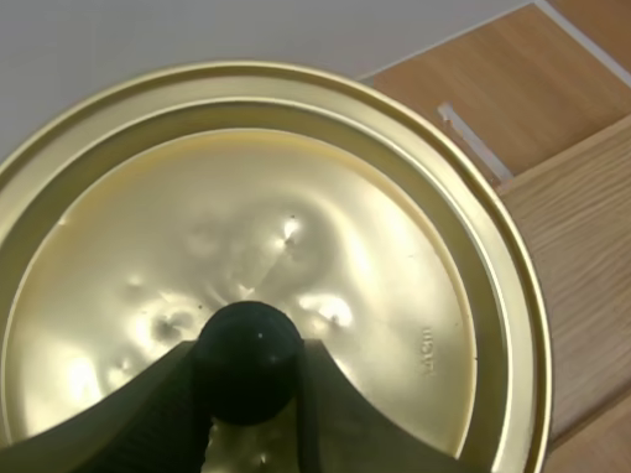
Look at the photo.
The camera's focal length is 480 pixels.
[INFO] depth difference (pixel (585, 462) farther than pixel (313, 87)) (metres): 0.136
[INFO] pixel (408, 217) depth (metres): 0.155
[INFO] 3D dist pixel (621, 270) to pixel (324, 36) (metres): 0.267
[INFO] pixel (621, 270) observed depth (metres): 0.339
[INFO] camera depth of pixel (301, 3) (metres): 0.305
[INFO] pixel (324, 36) or pixel (57, 161) in front: pixel (57, 161)
